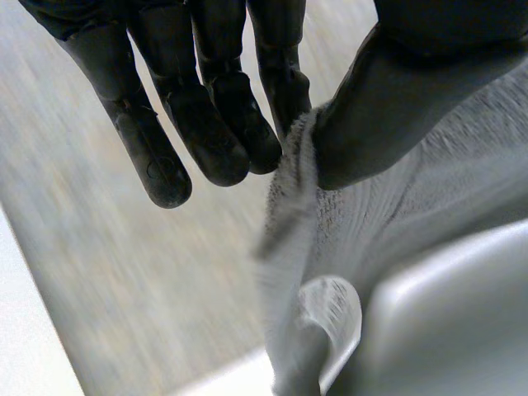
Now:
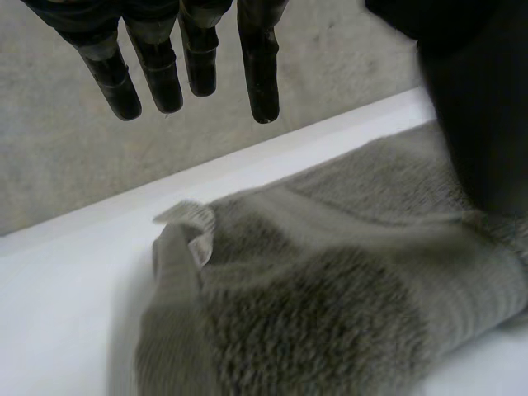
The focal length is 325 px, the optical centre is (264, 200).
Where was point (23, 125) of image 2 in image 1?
[164, 304]
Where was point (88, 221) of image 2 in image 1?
out of view
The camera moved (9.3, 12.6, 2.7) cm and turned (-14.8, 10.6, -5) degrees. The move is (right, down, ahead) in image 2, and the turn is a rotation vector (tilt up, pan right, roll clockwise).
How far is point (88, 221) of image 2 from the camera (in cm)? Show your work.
Match in image 1: out of view, so can't triangulate
Depth by eye ≈ 42.4 cm
